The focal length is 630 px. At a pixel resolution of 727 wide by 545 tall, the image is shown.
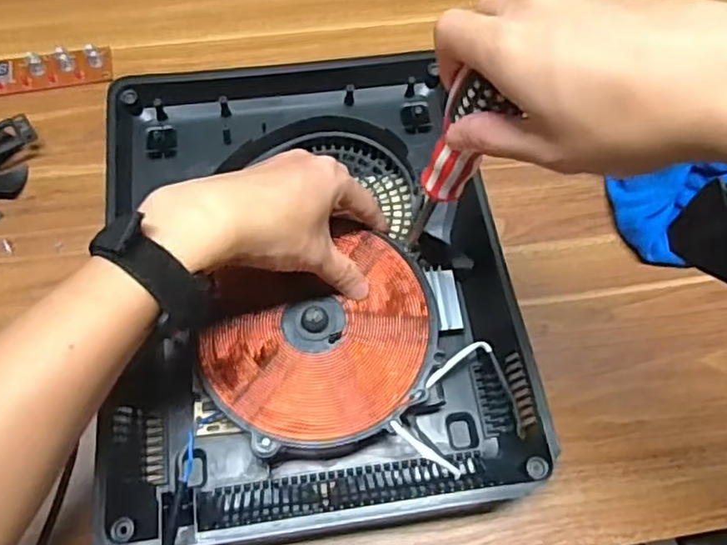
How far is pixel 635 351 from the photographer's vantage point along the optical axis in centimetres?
47.4

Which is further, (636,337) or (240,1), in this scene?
(240,1)

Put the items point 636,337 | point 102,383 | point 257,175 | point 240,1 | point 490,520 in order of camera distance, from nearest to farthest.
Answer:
point 102,383 → point 257,175 → point 490,520 → point 636,337 → point 240,1

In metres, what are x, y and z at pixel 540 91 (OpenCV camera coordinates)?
(0.068, -0.069, 0.241)

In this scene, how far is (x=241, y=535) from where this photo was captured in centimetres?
35.8

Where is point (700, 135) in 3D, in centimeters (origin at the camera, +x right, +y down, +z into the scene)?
(11.5, -4.7, 21.6)

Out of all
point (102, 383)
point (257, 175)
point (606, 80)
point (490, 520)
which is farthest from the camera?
point (490, 520)

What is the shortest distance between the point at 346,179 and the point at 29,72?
0.341m

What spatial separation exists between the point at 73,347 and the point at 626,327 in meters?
0.382

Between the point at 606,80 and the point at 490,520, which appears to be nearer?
the point at 606,80

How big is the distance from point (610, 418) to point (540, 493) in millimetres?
75

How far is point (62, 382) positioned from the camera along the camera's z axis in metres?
0.277

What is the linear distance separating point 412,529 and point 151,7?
19.90 inches

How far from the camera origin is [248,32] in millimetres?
590

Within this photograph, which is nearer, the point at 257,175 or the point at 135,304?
the point at 135,304

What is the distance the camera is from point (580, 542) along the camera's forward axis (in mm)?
420

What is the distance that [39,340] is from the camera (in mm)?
278

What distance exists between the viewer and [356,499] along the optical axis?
1.383ft

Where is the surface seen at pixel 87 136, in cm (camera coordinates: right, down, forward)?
(-23.4, -11.6, 53.0)

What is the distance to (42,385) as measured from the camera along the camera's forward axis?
271 mm

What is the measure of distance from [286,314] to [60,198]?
23.1cm

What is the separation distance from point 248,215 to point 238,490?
0.187 m

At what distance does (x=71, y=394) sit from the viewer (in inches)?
11.05
